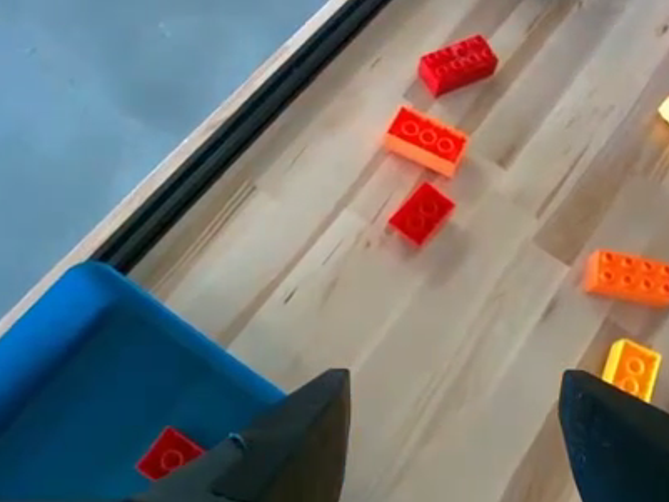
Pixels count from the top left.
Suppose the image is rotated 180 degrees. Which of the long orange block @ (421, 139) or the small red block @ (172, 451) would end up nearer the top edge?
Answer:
the small red block
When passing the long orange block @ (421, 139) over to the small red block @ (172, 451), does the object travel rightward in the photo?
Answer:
no
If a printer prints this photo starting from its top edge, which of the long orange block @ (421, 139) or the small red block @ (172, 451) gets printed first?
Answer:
the long orange block
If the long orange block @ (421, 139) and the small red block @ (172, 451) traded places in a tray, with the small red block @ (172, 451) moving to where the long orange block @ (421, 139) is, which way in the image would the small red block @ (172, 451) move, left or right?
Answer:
right
